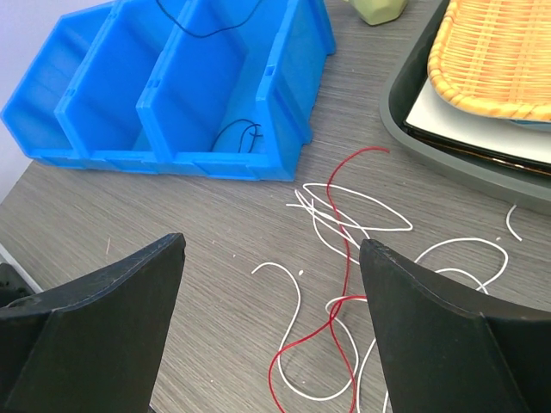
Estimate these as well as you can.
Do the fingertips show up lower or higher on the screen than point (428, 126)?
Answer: lower
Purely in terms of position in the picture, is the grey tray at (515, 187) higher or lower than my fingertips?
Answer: higher
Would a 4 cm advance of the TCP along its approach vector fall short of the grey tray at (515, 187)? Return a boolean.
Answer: true
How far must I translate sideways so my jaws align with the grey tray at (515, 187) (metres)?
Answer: right 0.166
